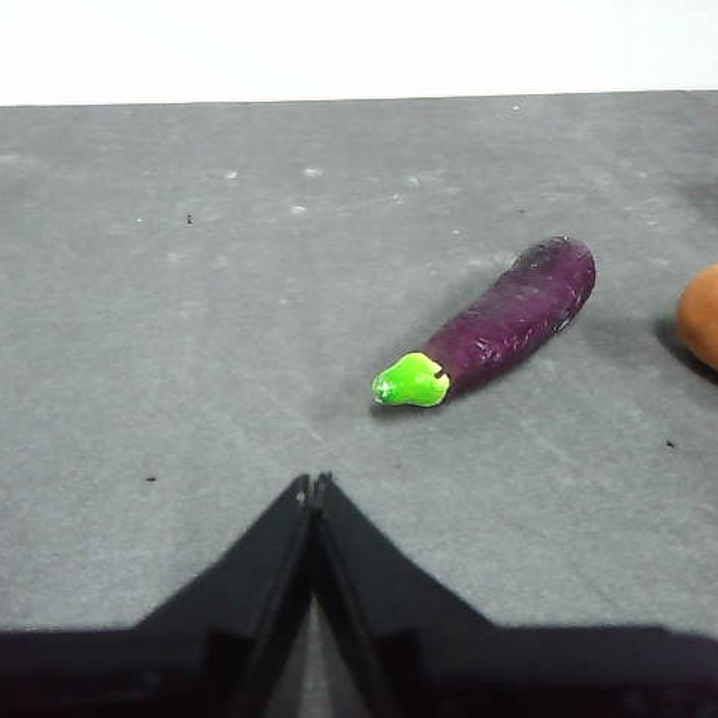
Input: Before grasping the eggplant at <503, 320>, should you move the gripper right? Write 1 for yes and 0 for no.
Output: 1
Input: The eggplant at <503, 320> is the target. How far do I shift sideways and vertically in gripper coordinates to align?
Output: right 8.9 centimeters; down 2.1 centimeters
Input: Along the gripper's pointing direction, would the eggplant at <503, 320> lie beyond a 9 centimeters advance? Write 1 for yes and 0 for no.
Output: 1
